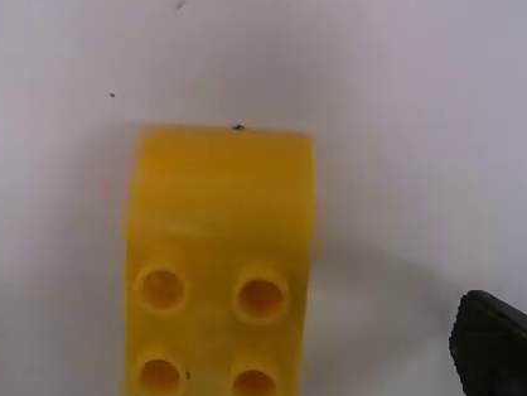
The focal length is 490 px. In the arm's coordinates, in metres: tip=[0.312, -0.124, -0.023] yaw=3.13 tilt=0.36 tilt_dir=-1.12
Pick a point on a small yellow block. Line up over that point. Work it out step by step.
Small yellow block: pixel (220, 252)
Going straight down, the gripper lands at: (218, 322)
Gap right in the image ≈ 0.003 m
Gap up in the image ≈ 0.019 m
Image right, in the arm's axes = (cos(yaw), sin(yaw)) = (cos(3.13), sin(3.13)) = (-1.000, 0.012)
Image up, in the arm's axes = (-sin(yaw), cos(yaw)) = (-0.012, -1.000)
Move = gap right · image right + gap up · image up = 0.003 · (-1.000, 0.012) + 0.019 · (-0.012, -1.000) = (-0.003, -0.019) m
Goal = tip + move = (0.312, -0.124) + (-0.003, -0.019) = (0.309, -0.143) m
Distance to move = √((-0.003)² + (-0.019)²) = 0.019 m
Lined up before moving (within 0.02 m)? 0.019 < 0.02, so yes
